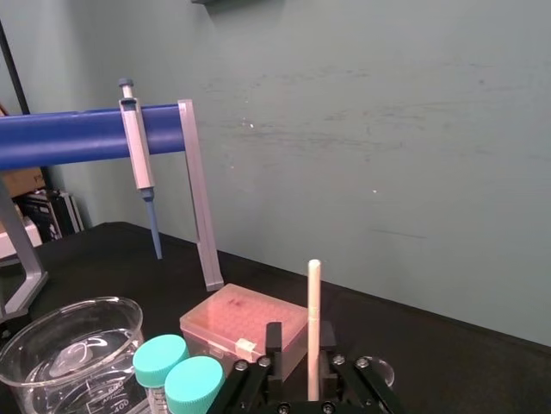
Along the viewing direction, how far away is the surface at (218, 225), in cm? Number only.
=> 104.2
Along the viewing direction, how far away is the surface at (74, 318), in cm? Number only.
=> 28.1
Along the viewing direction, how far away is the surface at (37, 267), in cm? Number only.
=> 54.9
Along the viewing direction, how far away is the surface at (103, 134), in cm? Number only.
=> 45.5
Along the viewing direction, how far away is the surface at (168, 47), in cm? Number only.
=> 92.5
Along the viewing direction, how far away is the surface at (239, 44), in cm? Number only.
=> 78.7
